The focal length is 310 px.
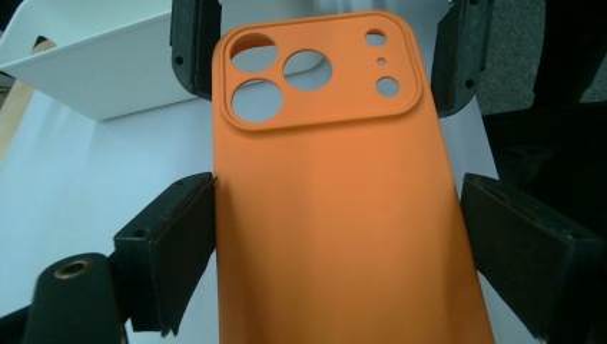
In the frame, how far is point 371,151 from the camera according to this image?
0.09m

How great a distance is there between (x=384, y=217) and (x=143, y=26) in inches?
9.09

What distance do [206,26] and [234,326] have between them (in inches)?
4.09

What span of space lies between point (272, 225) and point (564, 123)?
45.5 centimetres

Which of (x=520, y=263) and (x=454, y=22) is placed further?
(x=454, y=22)

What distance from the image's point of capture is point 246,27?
104 mm

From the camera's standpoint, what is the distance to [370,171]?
8.9 cm

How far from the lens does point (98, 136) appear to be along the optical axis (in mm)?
329

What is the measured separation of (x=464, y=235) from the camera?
0.276 feet

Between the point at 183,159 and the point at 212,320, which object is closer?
the point at 212,320

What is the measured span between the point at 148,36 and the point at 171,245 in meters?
0.23

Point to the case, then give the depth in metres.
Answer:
(337, 215), 0.086 metres

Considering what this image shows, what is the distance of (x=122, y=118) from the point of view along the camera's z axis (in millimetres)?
330

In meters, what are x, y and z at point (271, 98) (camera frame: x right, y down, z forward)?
(-0.030, -0.067, 0.282)

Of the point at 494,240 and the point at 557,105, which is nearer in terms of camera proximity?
the point at 494,240

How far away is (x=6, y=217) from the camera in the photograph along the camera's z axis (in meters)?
0.32

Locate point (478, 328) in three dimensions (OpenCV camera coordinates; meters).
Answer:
(0.045, 0.040, 0.079)

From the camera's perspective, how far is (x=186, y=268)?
7.1 cm
